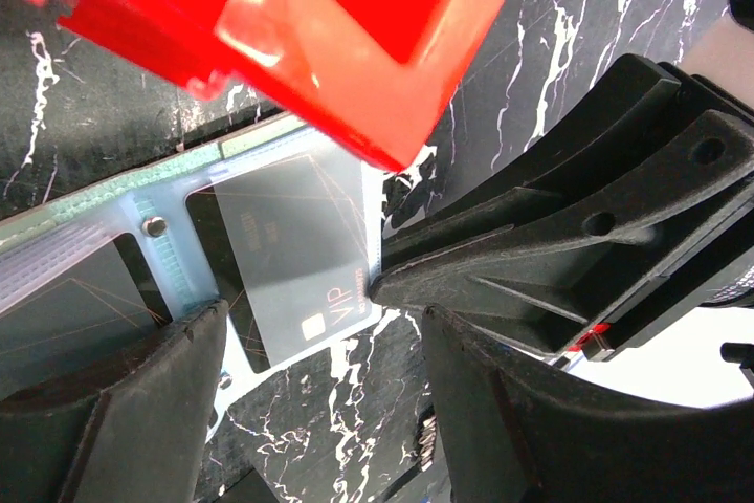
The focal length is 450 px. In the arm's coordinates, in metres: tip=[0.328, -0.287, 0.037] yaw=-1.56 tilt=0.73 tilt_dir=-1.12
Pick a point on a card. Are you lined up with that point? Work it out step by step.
Card: pixel (295, 252)
Spot straight below the gripper: (291, 285)
Offset right in the picture: about 0.002 m
Offset up in the picture: about 0.014 m
Picture right, in the arm's axes = (cos(yaw), sin(yaw)) = (cos(-1.56), sin(-1.56)) = (0.011, -1.000)
Picture up, in the arm's axes = (-sin(yaw), cos(yaw)) = (1.000, 0.011)
Move = offset right * picture right + offset up * picture up = 0.002 * (0.011, -1.000) + 0.014 * (1.000, 0.011) = (0.014, -0.002) m
Goal = tip + move = (0.328, -0.287) + (0.014, -0.002) = (0.342, -0.289) m
Distance to move = sqrt(0.014^2 + (-0.002)^2) = 0.014 m
Lined up (within 0.02 m)? 0.014 < 0.02, so yes
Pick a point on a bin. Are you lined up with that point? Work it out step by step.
Bin: pixel (311, 52)
Spot straight below the gripper: (291, 285)
Offset right in the picture: about -0.044 m (measured parallel to the ground, though from here the point appears right of the landing spot)
Offset up in the picture: about 0.091 m
Picture right, in the arm's axes = (cos(yaw), sin(yaw)) = (cos(-1.56), sin(-1.56)) = (0.011, -1.000)
Picture up, in the arm's axes = (-sin(yaw), cos(yaw)) = (1.000, 0.011)
Move = offset right * picture right + offset up * picture up = -0.044 * (0.011, -1.000) + 0.091 * (1.000, 0.011) = (0.091, 0.045) m
Goal = tip + move = (0.328, -0.287) + (0.091, 0.045) = (0.419, -0.242) m
Distance to move = sqrt(0.091^2 + 0.045^2) = 0.102 m
Lined up (within 0.02 m)? 0.102 >= 0.02, so no
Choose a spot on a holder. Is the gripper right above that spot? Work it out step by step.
Holder: pixel (49, 278)
Spot straight below the gripper: (291, 285)
Offset right in the picture: about -0.068 m
Offset up in the picture: about 0.033 m
Picture right, in the arm's axes = (cos(yaw), sin(yaw)) = (cos(-1.56), sin(-1.56)) = (0.011, -1.000)
Picture up, in the arm's axes = (-sin(yaw), cos(yaw)) = (1.000, 0.011)
Move = offset right * picture right + offset up * picture up = -0.068 * (0.011, -1.000) + 0.033 * (1.000, 0.011) = (0.032, 0.068) m
Goal = tip + move = (0.328, -0.287) + (0.032, 0.068) = (0.360, -0.219) m
Distance to move = sqrt(0.032^2 + 0.068^2) = 0.075 m
Lined up (within 0.02 m)? 0.075 >= 0.02, so no
